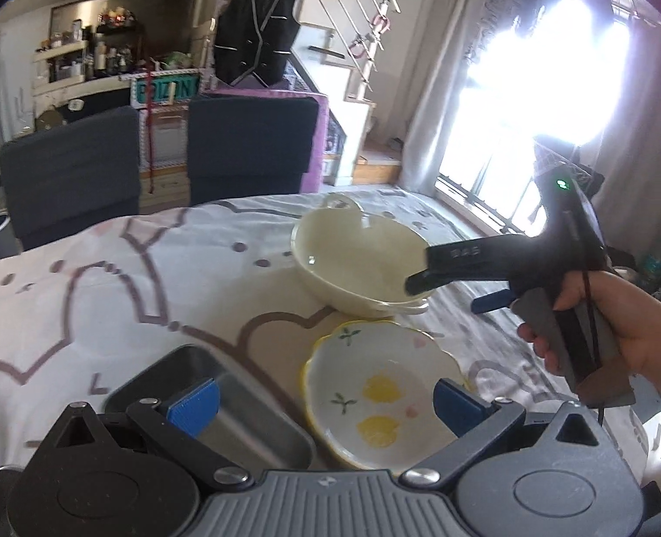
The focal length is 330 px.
Operator: What distance is the surface at (397, 127) from the camera at?
Robot: 2.890 metres
Operator: Can you tell me which is farther away, the surface at (220, 470) or the surface at (424, 182)?
Robot: The surface at (424, 182)
Operator: Looking at this photo, what's the depth of the surface at (502, 154)?
Robot: 2.286 metres
Operator: What's the 3D distance the surface at (424, 182) to the surface at (502, 154)?
Robot: 0.760 metres
Operator: distance camera the surface at (226, 353)
Robot: 0.287 metres
Operator: Distance, the surface at (528, 426) to the surface at (397, 127)?
Robot: 3.202 metres
